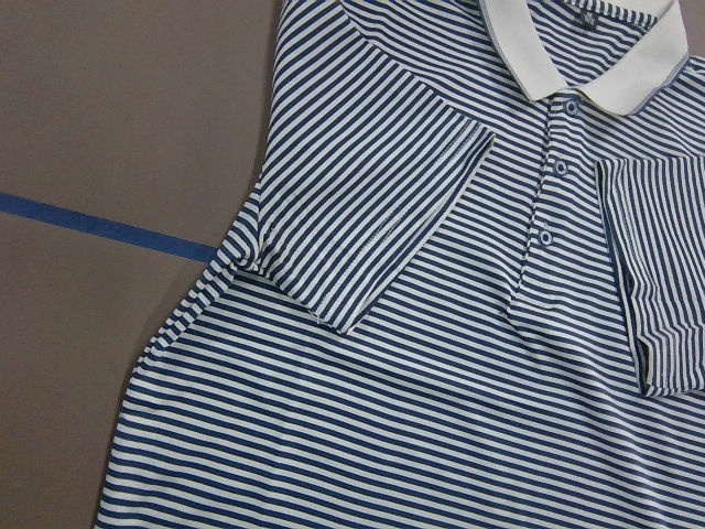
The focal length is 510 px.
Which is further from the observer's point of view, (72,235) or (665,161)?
(665,161)

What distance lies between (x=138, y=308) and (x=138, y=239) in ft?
0.126

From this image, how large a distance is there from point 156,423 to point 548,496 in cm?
23.8

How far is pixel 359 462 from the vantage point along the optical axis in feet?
0.971

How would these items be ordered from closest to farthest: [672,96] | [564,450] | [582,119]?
[564,450]
[582,119]
[672,96]

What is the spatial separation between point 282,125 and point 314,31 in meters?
0.066

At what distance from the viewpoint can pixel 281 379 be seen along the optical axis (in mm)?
292

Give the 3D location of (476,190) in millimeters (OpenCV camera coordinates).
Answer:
(82, -51, 341)

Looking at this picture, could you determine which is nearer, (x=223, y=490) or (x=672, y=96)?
(x=223, y=490)

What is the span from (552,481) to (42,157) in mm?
357

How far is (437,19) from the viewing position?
35.7 centimetres

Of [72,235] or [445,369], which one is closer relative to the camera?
[72,235]

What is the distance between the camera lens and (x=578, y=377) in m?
0.334

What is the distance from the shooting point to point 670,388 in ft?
1.141

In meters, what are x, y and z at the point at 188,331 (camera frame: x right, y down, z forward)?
(-0.091, 0.035, 0.285)

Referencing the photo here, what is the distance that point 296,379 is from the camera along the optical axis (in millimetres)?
295

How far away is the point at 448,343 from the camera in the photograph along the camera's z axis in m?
0.320

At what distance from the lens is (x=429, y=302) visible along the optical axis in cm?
32.2

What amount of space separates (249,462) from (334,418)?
0.052 meters

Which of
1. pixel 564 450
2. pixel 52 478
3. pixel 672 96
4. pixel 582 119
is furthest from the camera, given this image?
pixel 672 96

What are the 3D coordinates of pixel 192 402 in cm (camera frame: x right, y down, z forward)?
(-8.8, 7.4, 28.0)

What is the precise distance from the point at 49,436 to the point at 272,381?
4.59 inches

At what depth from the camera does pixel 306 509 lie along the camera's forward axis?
0.936 ft
